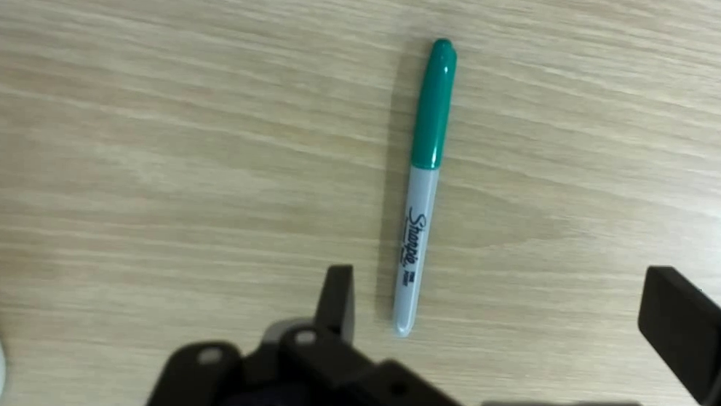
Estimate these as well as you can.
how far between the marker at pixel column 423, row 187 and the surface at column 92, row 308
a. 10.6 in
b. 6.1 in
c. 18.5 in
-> b.
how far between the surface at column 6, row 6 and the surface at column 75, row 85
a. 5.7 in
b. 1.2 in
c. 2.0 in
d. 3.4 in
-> b.
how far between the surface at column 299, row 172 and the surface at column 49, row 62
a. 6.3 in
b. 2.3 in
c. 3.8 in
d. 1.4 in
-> c.
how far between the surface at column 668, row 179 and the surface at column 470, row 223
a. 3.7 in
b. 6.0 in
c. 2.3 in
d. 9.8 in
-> a.
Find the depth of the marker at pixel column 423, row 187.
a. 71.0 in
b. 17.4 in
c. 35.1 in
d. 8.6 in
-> d.
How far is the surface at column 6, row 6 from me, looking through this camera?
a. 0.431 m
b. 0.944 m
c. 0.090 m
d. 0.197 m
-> d.
